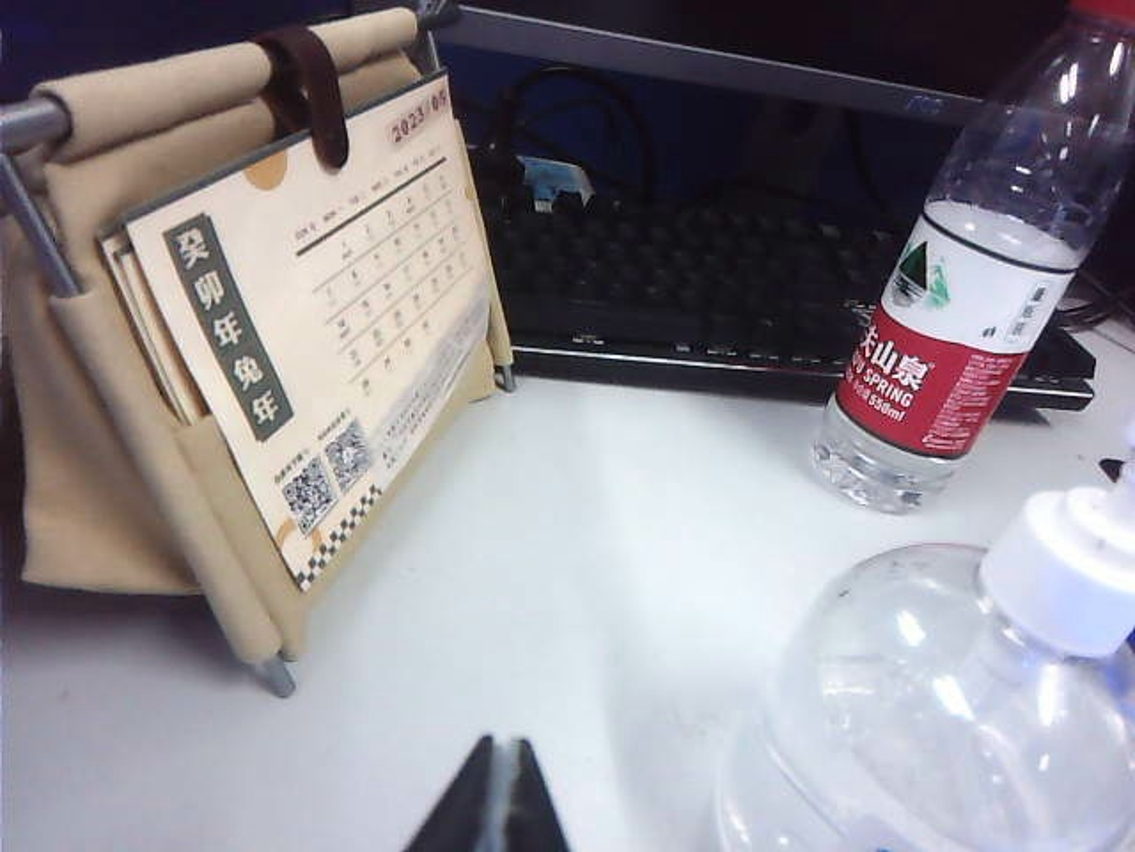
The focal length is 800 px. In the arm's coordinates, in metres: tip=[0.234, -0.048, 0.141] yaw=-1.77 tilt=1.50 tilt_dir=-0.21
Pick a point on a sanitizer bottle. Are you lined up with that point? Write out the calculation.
Sanitizer bottle: pixel (923, 728)
Where the gripper would land, going straight down: below the picture
Offset right in the picture: about 0.091 m
Offset up in the picture: about 0.052 m
Picture right, in the arm's axes = (cos(yaw), sin(yaw)) = (cos(-1.77), sin(-1.77)) = (-0.198, -0.980)
Picture up, in the arm's axes = (-sin(yaw), cos(yaw)) = (0.980, -0.198)
Move = offset right * picture right + offset up * picture up = 0.091 * (-0.198, -0.980) + 0.052 * (0.980, -0.198) = (0.033, -0.099) m
Goal = tip + move = (0.234, -0.048) + (0.033, -0.099) = (0.267, -0.147) m
Distance to move = sqrt(0.033^2 + (-0.099)^2) = 0.104 m
Lined up (within 0.02 m)? 0.104 >= 0.02, so no
